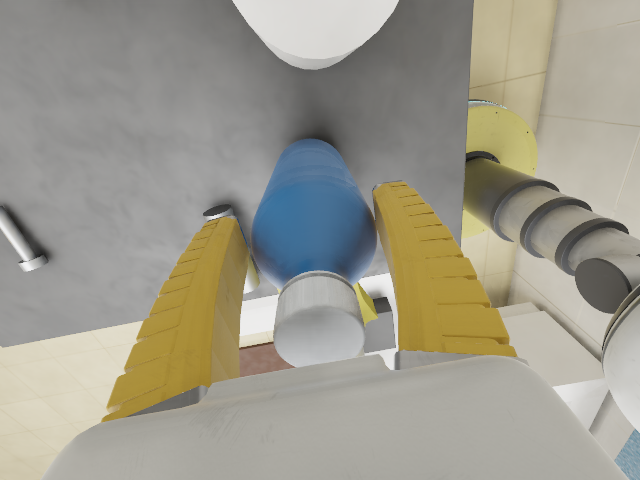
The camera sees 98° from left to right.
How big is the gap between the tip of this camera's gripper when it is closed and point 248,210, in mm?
157

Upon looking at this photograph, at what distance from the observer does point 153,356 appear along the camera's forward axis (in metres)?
0.07

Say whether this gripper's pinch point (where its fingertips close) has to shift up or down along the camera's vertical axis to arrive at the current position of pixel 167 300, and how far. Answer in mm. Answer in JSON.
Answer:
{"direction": "down", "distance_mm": 32}

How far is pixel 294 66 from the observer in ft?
0.80

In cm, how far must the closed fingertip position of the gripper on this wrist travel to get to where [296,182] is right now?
3.3

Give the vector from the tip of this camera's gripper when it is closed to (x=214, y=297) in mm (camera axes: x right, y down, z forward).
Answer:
(-30, 31, -70)

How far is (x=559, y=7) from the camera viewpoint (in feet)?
3.00

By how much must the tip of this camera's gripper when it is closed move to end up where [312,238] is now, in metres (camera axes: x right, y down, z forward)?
(0.004, 0.010, -0.046)

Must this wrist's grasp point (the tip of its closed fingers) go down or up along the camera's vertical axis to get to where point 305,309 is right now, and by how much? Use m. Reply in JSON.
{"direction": "down", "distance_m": 0.032}

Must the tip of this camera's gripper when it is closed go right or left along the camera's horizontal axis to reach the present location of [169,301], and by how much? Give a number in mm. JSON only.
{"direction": "left", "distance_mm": 45}

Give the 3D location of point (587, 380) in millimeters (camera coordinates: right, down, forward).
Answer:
(918, 482, 955)

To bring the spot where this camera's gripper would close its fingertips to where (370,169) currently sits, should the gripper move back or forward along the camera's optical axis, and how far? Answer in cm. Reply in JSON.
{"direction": "forward", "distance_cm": 12.4}

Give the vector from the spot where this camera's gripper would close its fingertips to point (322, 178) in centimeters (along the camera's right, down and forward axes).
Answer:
(0.8, -2.2, -2.4)

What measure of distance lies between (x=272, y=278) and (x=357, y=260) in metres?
0.04

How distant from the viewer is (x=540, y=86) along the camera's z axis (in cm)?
103.6

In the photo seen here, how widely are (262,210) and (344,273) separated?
2.13 inches

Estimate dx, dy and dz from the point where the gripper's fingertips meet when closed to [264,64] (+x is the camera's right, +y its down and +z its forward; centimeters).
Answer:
(-4.1, -14.3, 7.5)

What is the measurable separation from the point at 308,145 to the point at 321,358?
0.18 metres

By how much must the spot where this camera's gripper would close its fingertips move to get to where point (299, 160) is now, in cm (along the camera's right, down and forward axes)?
(-0.7, -4.3, 1.8)

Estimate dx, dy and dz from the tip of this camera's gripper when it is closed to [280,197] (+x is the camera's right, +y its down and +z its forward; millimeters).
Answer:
(-12, -11, -31)
